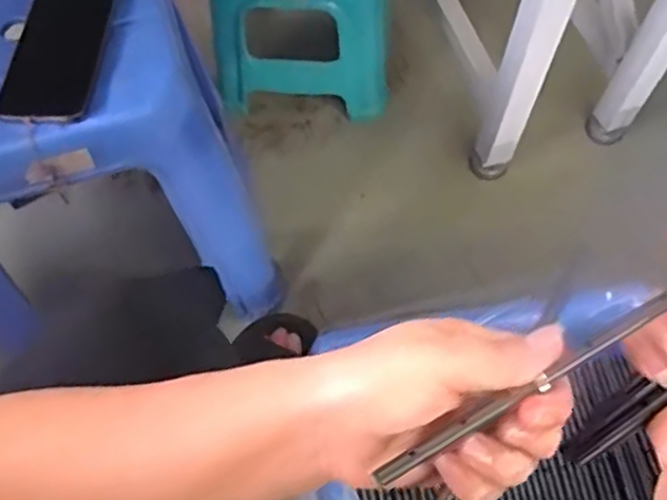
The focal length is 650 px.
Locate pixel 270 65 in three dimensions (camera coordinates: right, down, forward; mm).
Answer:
(-95, -278, 956)

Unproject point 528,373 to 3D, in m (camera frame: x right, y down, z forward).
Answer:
(0.086, 0.054, 0.300)

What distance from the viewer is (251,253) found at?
2.527ft

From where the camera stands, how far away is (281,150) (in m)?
1.023

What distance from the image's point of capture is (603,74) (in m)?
0.971

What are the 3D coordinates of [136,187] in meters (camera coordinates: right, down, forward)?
(-0.308, -0.099, 1.000)

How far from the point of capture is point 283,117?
1043mm

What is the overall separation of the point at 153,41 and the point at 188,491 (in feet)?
1.306

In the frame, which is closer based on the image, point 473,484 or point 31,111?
point 473,484

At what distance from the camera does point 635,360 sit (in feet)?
1.092

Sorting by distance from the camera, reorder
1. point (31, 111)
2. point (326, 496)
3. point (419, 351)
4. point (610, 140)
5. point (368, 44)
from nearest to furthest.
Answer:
point (419, 351) < point (31, 111) < point (326, 496) < point (368, 44) < point (610, 140)

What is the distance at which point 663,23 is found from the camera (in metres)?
0.806

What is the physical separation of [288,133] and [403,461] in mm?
789

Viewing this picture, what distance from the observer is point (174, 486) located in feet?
1.000

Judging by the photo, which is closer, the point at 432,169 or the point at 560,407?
the point at 560,407

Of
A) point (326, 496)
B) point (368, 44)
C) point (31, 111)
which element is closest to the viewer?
point (31, 111)

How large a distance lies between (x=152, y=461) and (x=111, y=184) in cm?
76.4

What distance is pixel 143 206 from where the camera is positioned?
1.008m

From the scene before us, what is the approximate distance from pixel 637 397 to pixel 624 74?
69.8 centimetres

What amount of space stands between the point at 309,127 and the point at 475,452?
2.659ft

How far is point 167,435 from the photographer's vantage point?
12.13 inches

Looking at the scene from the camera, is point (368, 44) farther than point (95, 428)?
Yes
